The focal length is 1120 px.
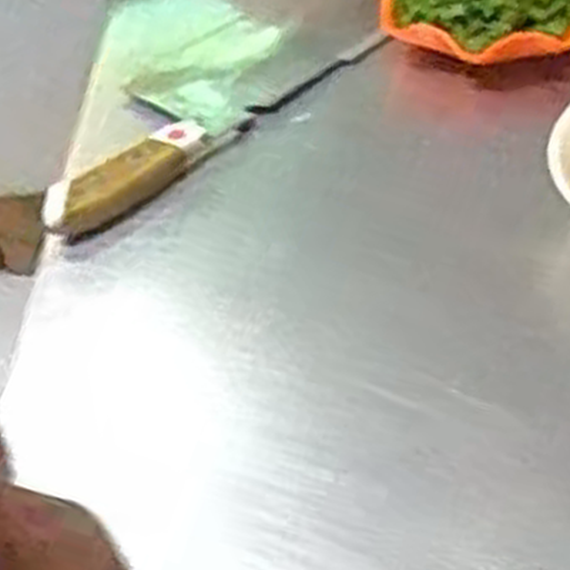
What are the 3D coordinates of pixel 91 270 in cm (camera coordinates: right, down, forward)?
(-10.7, -0.8, 64.3)

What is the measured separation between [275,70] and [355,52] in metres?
0.060

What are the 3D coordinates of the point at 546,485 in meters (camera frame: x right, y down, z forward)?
(0.119, 0.092, 0.503)

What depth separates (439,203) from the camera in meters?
0.648

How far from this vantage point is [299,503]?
1.671 ft

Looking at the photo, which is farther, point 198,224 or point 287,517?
point 198,224

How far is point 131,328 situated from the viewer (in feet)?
2.005

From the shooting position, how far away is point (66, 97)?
5.081 ft

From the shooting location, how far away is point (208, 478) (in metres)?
0.530

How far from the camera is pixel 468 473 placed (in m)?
0.512

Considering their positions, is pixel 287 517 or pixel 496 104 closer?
pixel 287 517

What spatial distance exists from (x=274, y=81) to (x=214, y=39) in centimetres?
7.7

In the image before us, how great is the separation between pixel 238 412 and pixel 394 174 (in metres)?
0.192

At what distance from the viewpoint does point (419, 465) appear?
20.40 inches

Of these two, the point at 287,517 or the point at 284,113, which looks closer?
the point at 287,517

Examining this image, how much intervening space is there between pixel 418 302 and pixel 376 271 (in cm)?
3.5

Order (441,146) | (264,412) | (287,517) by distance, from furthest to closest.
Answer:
1. (441,146)
2. (264,412)
3. (287,517)

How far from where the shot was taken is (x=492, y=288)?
0.601 metres

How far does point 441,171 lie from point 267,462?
22.6 cm

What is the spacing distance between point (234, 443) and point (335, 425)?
0.050 m

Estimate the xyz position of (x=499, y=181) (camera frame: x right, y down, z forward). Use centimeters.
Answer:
(12.4, -6.0, 64.6)

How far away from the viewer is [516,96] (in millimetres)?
708

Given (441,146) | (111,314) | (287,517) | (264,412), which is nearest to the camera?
(287,517)
